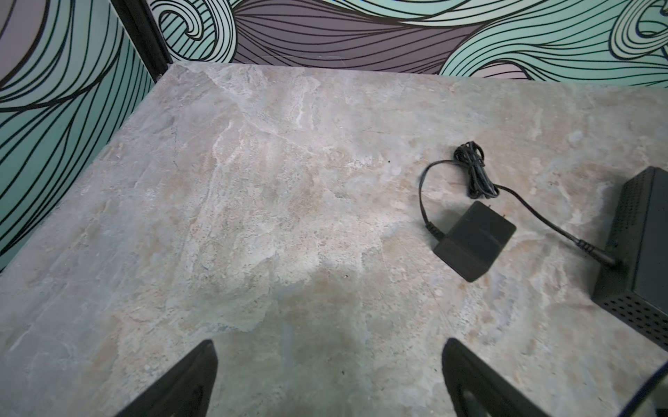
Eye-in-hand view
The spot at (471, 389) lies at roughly 0.08 metres from the camera.
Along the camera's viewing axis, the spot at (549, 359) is 0.15 metres out.
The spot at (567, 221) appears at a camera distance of 0.22 metres.
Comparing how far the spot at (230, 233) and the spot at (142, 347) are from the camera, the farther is the spot at (230, 233).
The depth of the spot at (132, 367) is 0.14 metres.
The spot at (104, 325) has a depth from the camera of 0.16 metres.
